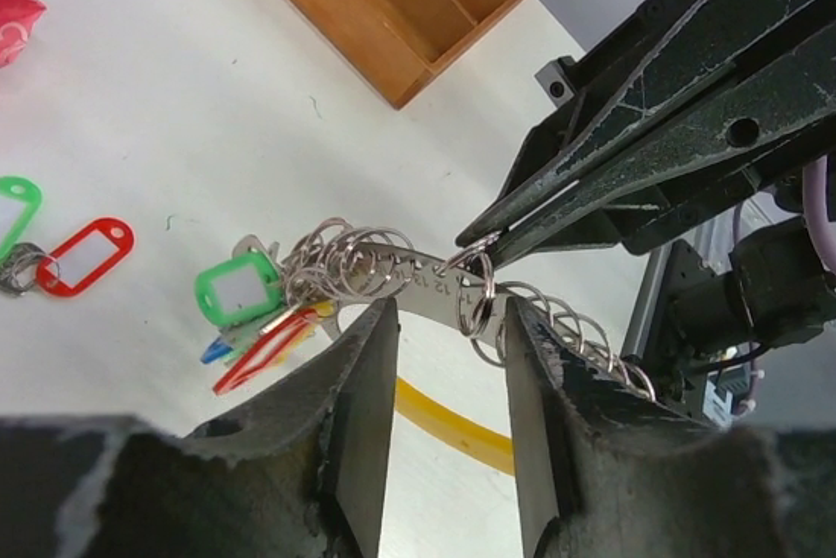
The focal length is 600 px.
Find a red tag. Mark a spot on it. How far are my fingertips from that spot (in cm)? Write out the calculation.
Where the fingertips would meet: at (448, 308), depth ~ 14.9 cm
Red tag: at (78, 263), depth ~ 27.7 cm
Ahead = object depth - fingertip depth = 27.7 - 14.9 = 12.8 cm
Right of the fingertips ~ -17.7 cm
Down from the fingertips ~ -0.4 cm
Straight-line distance = sqrt(ahead**2 + right**2 + down**2) = sqrt(12.8**2 + (-17.7)**2 + (-0.4)**2) = 21.8 cm
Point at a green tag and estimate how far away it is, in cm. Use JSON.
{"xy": [8, 202], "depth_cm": 26.9}
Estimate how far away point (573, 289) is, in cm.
49.2
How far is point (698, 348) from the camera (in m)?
0.522
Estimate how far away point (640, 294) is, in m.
0.545
